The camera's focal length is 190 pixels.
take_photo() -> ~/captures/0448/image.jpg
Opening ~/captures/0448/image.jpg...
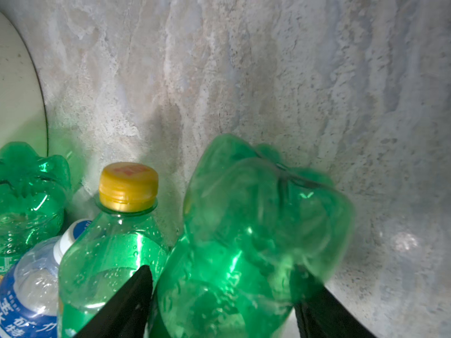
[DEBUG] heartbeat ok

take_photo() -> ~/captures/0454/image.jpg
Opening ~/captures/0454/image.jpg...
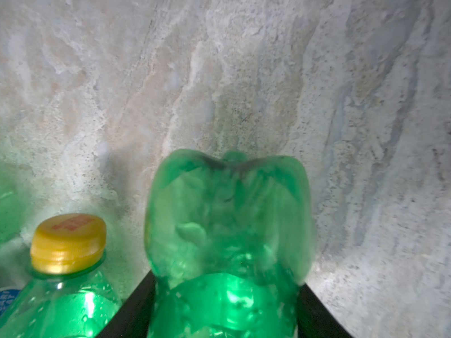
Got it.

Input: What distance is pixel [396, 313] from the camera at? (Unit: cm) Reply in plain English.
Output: Close to 10.8 cm.
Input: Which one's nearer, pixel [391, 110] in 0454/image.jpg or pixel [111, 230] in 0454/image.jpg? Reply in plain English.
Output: Pretty sure it's pixel [391, 110] in 0454/image.jpg.
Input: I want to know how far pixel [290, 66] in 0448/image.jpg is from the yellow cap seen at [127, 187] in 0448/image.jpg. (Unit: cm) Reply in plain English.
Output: I'd say 10.1 cm.
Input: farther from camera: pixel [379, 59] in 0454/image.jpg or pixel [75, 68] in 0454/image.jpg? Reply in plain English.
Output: I'd go with pixel [75, 68] in 0454/image.jpg.
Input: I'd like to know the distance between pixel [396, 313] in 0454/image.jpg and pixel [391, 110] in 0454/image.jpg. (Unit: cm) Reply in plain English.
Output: It's about 10.4 cm.
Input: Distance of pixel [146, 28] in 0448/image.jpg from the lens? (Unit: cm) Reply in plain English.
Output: 12.4 cm or so.
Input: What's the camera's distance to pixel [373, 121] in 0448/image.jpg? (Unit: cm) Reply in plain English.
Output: Approximately 8.7 cm.
